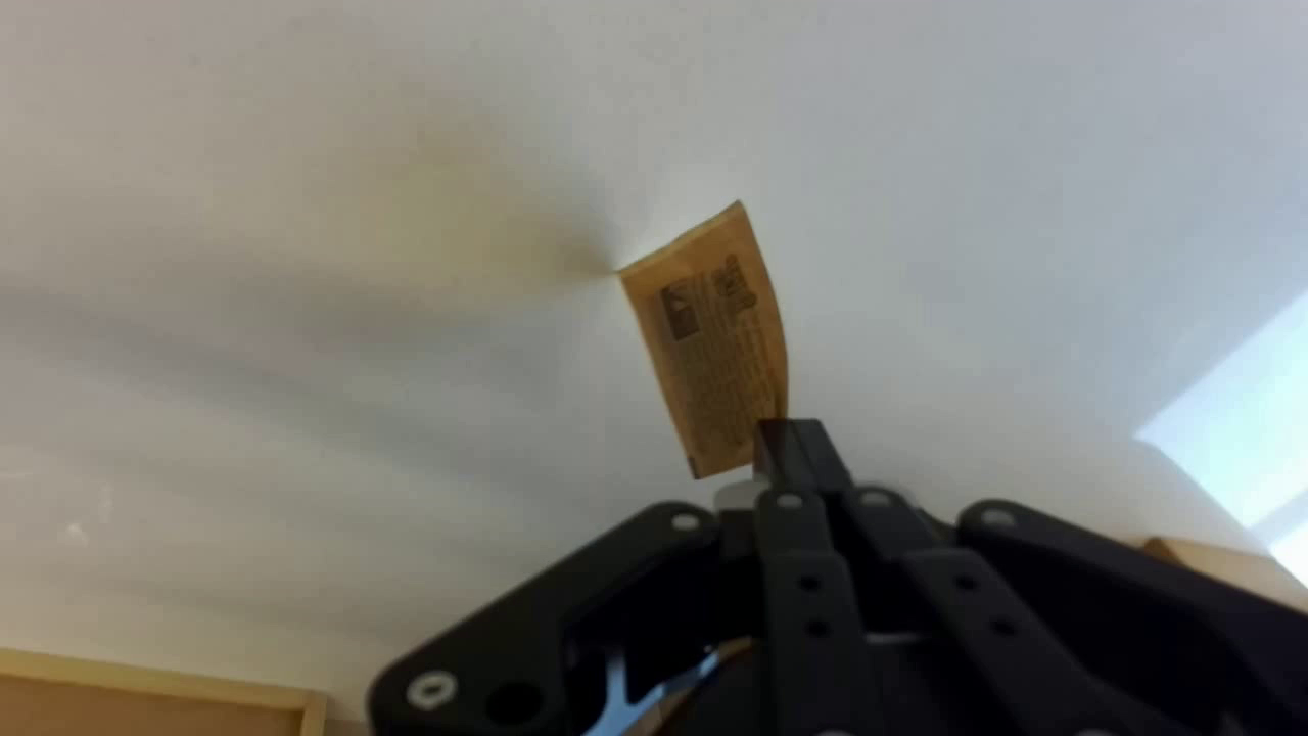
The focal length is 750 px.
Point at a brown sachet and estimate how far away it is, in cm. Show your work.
Position in the image: (710, 348)
Opposite edges: (653, 366), (781, 318)
Size in pixels = √((781 - 653)² + (366 - 318)²) = 137 px
Physical size ≈ 3.2 cm
Distance = focal length × physical size / size in pixels = 750 × 3.2 / 137 = 17.5 cm
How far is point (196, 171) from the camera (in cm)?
16.9
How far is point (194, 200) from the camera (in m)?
0.173
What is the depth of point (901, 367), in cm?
25.1
